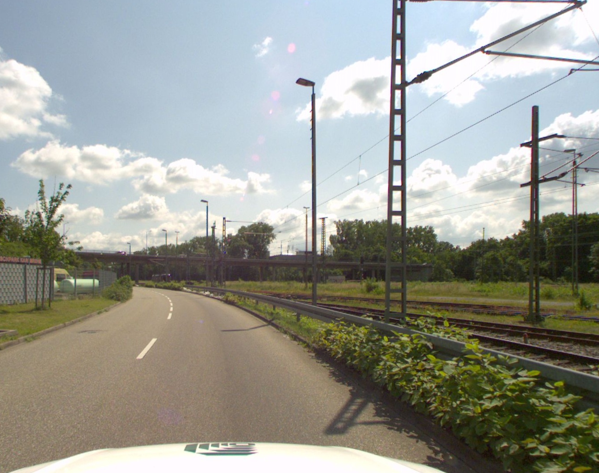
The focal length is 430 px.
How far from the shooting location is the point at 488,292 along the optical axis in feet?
151

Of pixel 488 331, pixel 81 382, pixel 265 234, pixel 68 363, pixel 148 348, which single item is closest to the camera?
pixel 81 382

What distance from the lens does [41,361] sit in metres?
7.41

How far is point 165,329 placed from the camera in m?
12.7

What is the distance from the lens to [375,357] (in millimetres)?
6079

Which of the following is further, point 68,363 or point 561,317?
point 561,317

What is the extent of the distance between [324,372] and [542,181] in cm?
1615

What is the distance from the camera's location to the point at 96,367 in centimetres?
708

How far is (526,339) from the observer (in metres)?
13.3

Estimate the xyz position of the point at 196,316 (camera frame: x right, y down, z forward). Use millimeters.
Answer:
(-4413, 3305, 17624)

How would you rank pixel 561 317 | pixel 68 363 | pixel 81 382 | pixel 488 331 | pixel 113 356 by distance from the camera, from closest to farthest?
pixel 81 382 < pixel 68 363 < pixel 113 356 < pixel 488 331 < pixel 561 317

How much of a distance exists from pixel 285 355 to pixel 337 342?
153 centimetres

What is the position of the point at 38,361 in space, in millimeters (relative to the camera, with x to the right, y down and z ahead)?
(-5024, 2360, 7369)

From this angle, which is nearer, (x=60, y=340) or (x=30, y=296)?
(x=60, y=340)

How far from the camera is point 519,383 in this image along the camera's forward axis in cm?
360

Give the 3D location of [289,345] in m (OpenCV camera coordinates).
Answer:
(-0.28, 2.46, 9.80)

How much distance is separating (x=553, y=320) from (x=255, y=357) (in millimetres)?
15545

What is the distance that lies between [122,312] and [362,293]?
2897 cm

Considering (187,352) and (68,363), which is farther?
(187,352)

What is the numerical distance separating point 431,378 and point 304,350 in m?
4.71

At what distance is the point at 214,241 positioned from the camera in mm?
57838

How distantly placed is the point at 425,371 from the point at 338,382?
1.86 metres

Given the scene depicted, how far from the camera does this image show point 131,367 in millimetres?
7083
